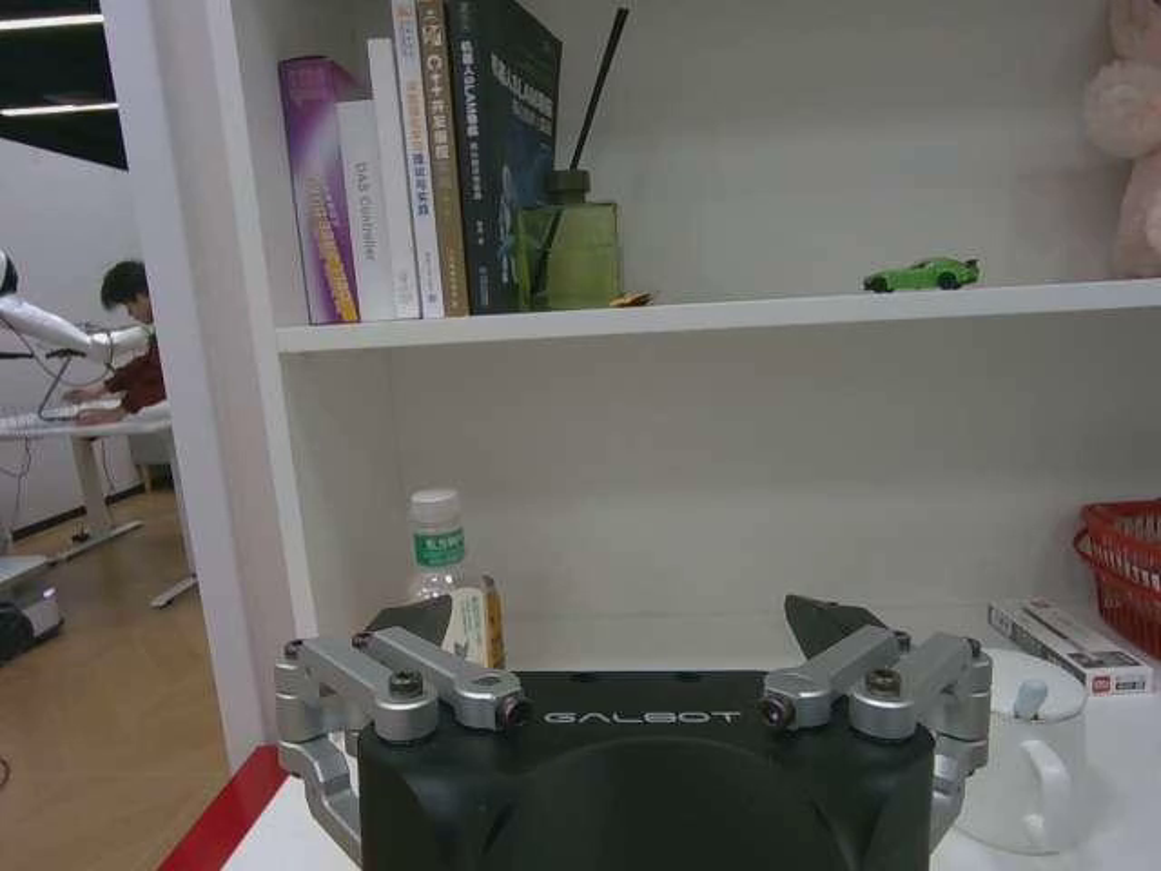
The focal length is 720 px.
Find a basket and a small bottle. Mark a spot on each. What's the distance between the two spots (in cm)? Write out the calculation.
Basket: at (1118, 543), depth ~ 66.1 cm
Small bottle: at (566, 236), depth ~ 61.7 cm
Offset across the image ~ 58.0 cm
Depth offset = 66.1 - 61.7 = 4.4 cm
Total distance = sqrt(offset across the image**2 + depth offset**2) = sqrt(58.0**2 + 4.4**2) = 58.2 cm
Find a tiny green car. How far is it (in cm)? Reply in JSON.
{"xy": [946, 273], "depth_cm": 53.4}
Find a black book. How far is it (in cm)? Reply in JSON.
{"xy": [505, 55], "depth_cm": 57.9}
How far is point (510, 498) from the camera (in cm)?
79.4
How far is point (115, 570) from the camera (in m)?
3.325
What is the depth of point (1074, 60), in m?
0.670
